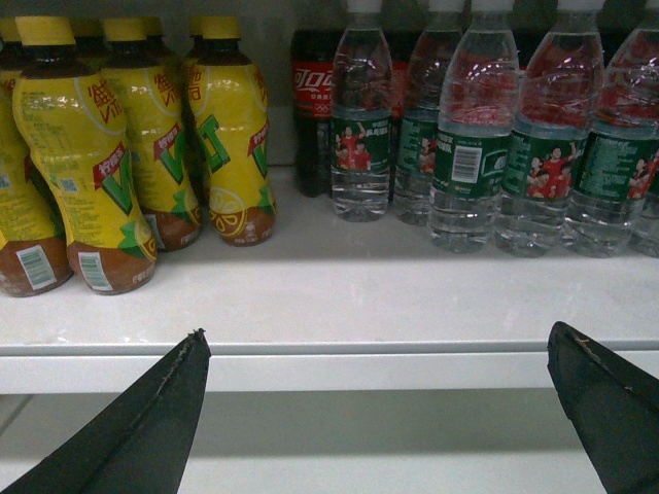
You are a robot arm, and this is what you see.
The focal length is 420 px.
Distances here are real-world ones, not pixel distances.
* **distance point column 609, row 278 to point column 283, row 470:** 39.7 cm
* **distance camera to point column 107, row 120:** 29.0 cm
* **depth of point column 609, row 278:** 36.8 cm
* **viewer distance to point column 51, row 94:** 26.6 cm
* **distant one of point column 19, row 258, point column 283, row 470:** Point column 283, row 470
* **point column 31, row 195 distance from viewpoint:** 31.9 cm
